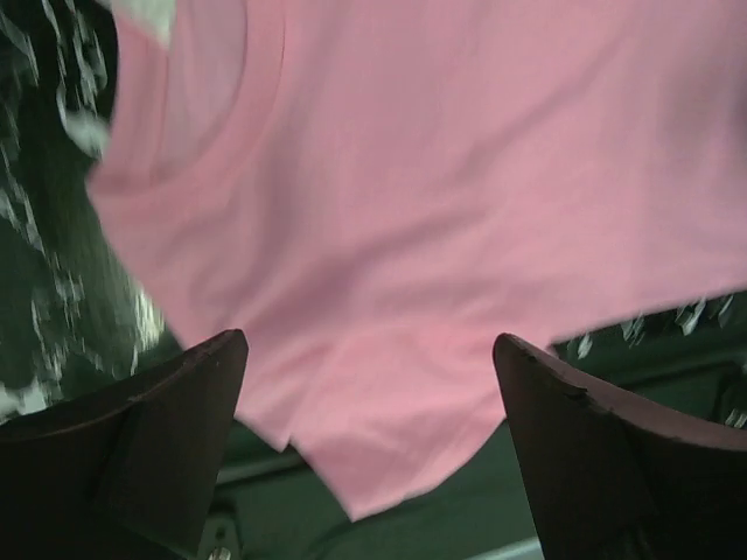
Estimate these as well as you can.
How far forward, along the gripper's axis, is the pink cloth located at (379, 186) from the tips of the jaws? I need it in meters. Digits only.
0.140
